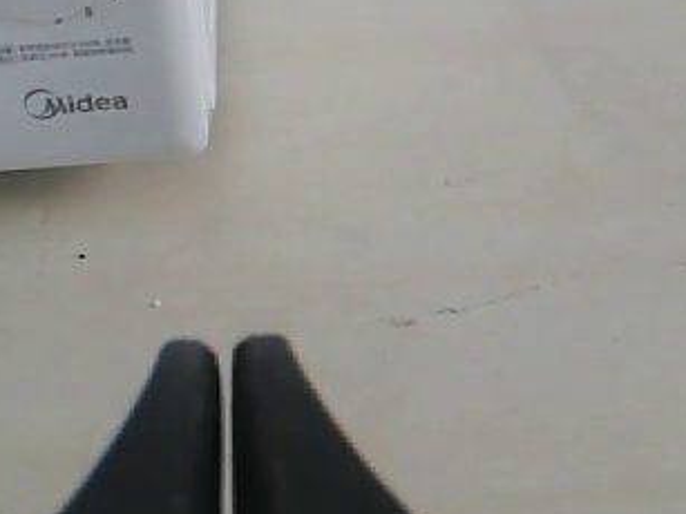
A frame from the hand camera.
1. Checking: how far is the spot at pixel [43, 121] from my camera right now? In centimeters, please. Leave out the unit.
37.2
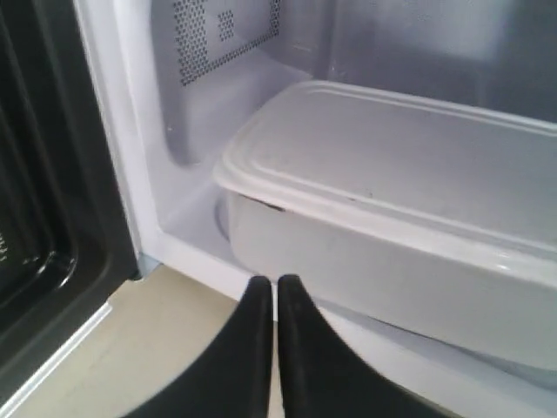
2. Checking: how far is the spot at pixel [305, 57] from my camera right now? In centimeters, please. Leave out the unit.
41.8
